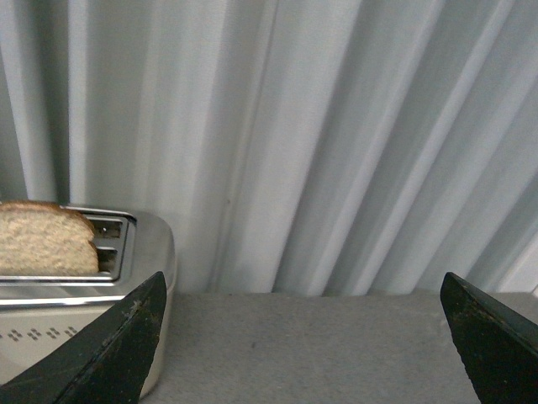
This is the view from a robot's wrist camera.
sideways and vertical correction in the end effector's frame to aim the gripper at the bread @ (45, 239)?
left: 214 millimeters, then down: 109 millimeters
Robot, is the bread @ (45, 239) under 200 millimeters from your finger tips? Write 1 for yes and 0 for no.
0
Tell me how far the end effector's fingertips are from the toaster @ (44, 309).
around 267 millimeters
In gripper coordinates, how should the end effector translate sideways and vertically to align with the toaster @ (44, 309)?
left: 194 millimeters, then down: 141 millimeters
